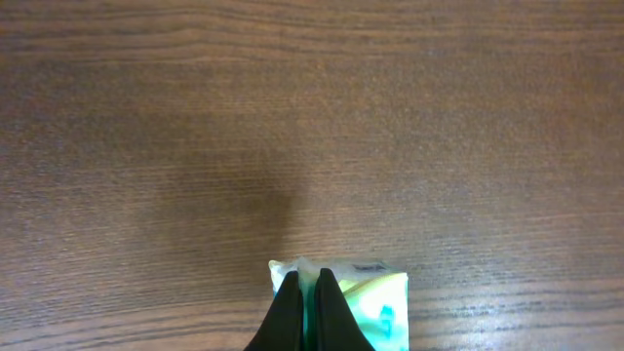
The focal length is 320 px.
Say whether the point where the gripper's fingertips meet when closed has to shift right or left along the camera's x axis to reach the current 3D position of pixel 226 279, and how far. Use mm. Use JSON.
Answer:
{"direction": "left", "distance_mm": 45}

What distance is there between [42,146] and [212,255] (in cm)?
10.0

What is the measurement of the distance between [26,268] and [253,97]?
140 mm

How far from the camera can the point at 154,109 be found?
0.163 metres

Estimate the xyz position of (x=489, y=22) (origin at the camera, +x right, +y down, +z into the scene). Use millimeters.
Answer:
(106, -92, 187)

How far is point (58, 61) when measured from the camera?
0.157 metres

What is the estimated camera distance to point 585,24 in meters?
0.195

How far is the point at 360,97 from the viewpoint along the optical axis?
6.96 inches

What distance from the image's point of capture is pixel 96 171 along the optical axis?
15.9cm

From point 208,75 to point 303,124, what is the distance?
5.6 centimetres

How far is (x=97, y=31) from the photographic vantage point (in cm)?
15.9

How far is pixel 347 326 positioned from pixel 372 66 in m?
0.148

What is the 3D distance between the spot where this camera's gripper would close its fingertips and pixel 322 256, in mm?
79

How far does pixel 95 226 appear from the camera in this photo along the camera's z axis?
6.24 inches

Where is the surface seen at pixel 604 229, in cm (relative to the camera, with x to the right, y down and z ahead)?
(18.2, 3.3, 19.6)

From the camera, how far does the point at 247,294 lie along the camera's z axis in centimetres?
16.8

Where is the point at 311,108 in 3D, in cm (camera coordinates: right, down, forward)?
(-0.1, -3.7, 17.3)

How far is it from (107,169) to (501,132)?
220 mm

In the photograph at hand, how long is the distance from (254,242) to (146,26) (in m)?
0.125

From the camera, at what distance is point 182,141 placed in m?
0.164

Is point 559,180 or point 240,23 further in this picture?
point 559,180

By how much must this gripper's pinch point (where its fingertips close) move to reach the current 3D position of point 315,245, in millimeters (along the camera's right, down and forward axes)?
(2, 4, 77)

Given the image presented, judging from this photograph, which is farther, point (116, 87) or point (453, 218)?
point (453, 218)

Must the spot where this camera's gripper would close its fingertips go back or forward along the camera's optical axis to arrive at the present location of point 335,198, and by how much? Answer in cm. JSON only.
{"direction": "forward", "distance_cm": 7.9}
